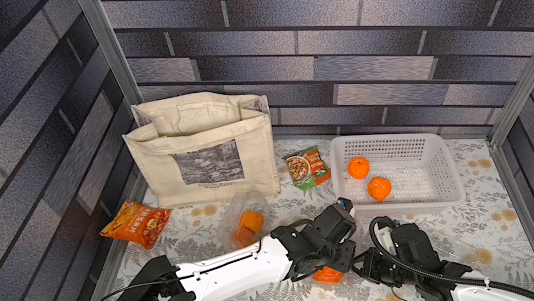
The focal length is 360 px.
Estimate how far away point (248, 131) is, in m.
0.89
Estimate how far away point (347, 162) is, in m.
1.14
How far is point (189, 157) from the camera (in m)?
0.91
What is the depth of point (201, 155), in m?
0.91
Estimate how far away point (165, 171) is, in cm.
95.5
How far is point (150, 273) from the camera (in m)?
0.46
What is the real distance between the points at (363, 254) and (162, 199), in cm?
62.3
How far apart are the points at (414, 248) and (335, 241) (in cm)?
14.6
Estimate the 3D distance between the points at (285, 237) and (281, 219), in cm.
42.3
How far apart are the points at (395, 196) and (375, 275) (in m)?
0.37
